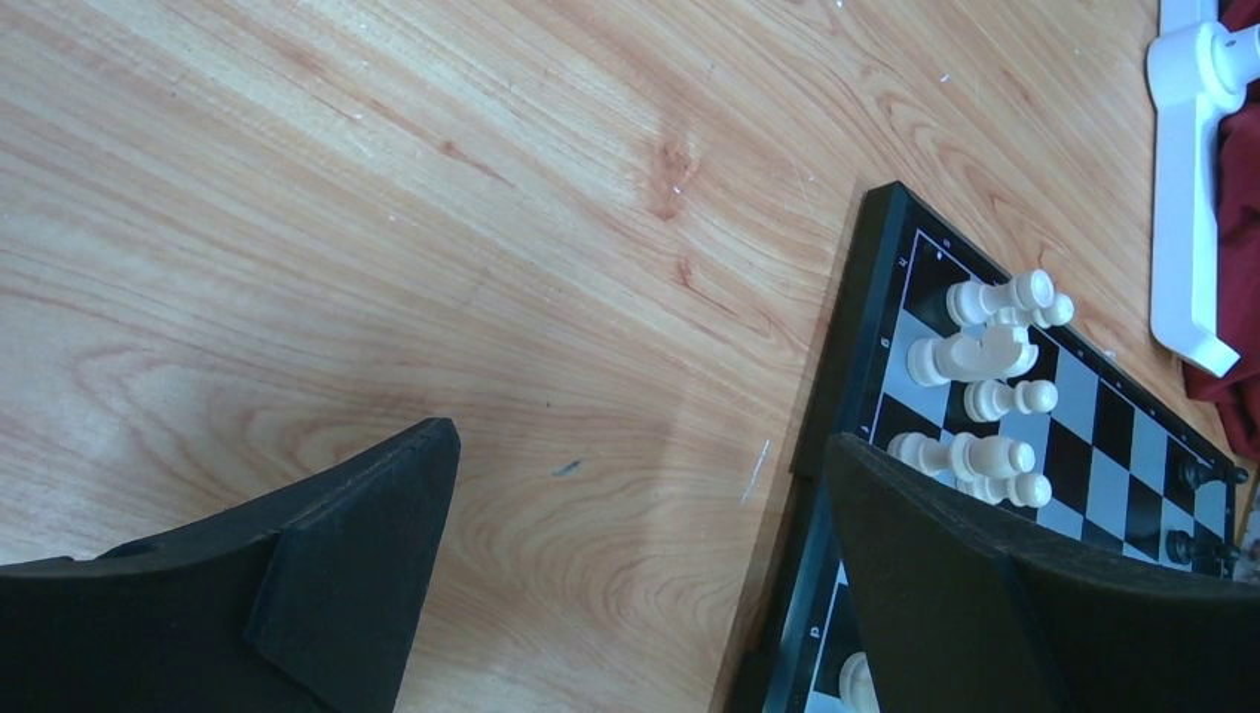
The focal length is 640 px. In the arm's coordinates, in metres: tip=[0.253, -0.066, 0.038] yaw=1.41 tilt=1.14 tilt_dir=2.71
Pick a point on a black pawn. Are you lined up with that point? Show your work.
Black pawn: at (1187, 550)
Spot straight below the gripper: (583, 448)
Error right in the picture ≈ 0.303 m
Error up in the picture ≈ -0.035 m
Picture right, in the arm's axes = (cos(yaw), sin(yaw)) = (cos(1.41), sin(1.41)) = (0.160, 0.987)
Picture up, in the arm's axes = (-sin(yaw), cos(yaw)) = (-0.987, 0.160)
Move = error right * picture right + error up * picture up = 0.303 * (0.160, 0.987) + (-0.035) * (-0.987, 0.160) = (0.083, 0.293) m
Target = tip + move = (0.253, -0.066) + (0.083, 0.293) = (0.336, 0.227) m
Distance to move = sqrt(0.083^2 + 0.293^2) = 0.305 m
Lined up (within 0.02 m)? 0.305 >= 0.02, so no
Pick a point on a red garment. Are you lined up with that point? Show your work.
Red garment: at (1231, 392)
Spot straight below the gripper: (583, 448)
Error right in the picture ≈ 0.397 m
Error up in the picture ≈ 0.048 m
Picture right, in the arm's axes = (cos(yaw), sin(yaw)) = (cos(1.41), sin(1.41)) = (0.160, 0.987)
Picture up, in the arm's axes = (-sin(yaw), cos(yaw)) = (-0.987, 0.160)
Move = error right * picture right + error up * picture up = 0.397 * (0.160, 0.987) + 0.048 * (-0.987, 0.160) = (0.016, 0.400) m
Target = tip + move = (0.253, -0.066) + (0.016, 0.400) = (0.269, 0.334) m
Distance to move = sqrt(0.016^2 + 0.400^2) = 0.400 m
Lined up (within 0.02 m)? 0.400 >= 0.02, so no
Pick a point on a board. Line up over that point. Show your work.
Board: at (1113, 444)
Spot straight below the gripper: (583, 448)
Error right in the picture ≈ 0.247 m
Error up in the picture ≈ 0.012 m
Picture right, in the arm's axes = (cos(yaw), sin(yaw)) = (cos(1.41), sin(1.41)) = (0.160, 0.987)
Picture up, in the arm's axes = (-sin(yaw), cos(yaw)) = (-0.987, 0.160)
Move = error right * picture right + error up * picture up = 0.247 * (0.160, 0.987) + 0.012 * (-0.987, 0.160) = (0.028, 0.246) m
Target = tip + move = (0.253, -0.066) + (0.028, 0.246) = (0.281, 0.180) m
Distance to move = sqrt(0.028^2 + 0.246^2) = 0.248 m
Already lined up (within 0.02 m)? 0.248 >= 0.02, so no
